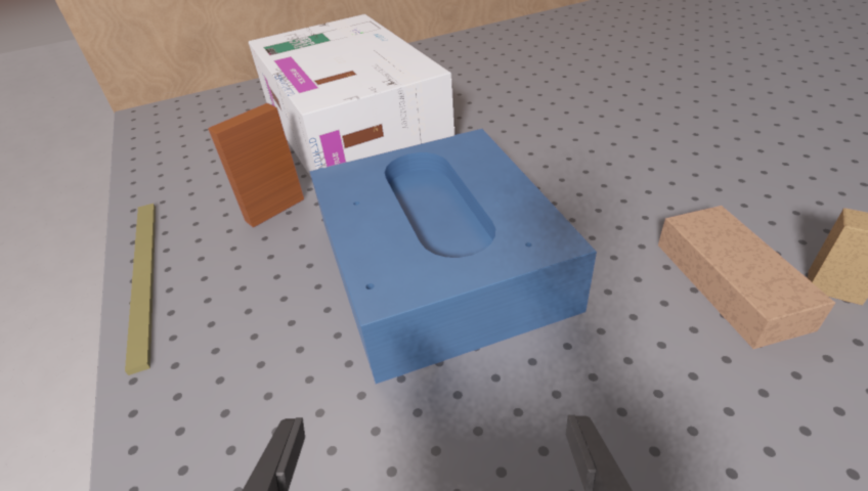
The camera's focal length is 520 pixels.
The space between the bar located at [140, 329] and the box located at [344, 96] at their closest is 143 millimeters.
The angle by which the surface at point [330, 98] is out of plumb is 90°.
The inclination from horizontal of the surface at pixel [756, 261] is 0°.
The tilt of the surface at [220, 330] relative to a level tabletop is 0°.
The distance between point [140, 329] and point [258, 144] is 166 millimeters.
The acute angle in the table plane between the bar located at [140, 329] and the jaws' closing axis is 69°.
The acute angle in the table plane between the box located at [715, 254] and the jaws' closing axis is 76°.
